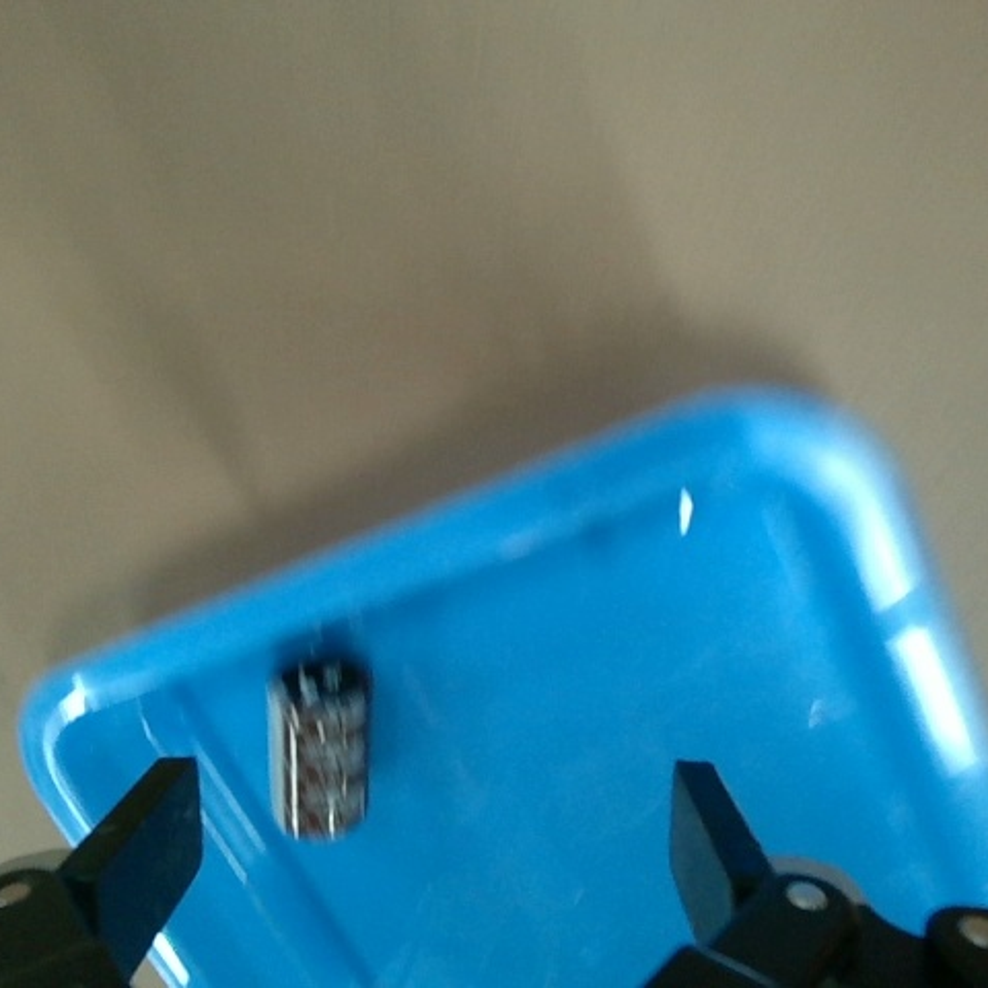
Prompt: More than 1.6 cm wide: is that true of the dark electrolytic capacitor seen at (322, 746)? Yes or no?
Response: yes

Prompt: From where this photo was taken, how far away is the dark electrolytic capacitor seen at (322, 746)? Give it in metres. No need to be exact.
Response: roughly 0.23 m

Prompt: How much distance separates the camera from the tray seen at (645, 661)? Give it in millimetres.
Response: roughly 224 mm

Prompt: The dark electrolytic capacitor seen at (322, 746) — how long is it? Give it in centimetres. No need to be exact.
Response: roughly 6 cm

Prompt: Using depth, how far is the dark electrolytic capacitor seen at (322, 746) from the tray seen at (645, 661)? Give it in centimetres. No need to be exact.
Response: roughly 10 cm

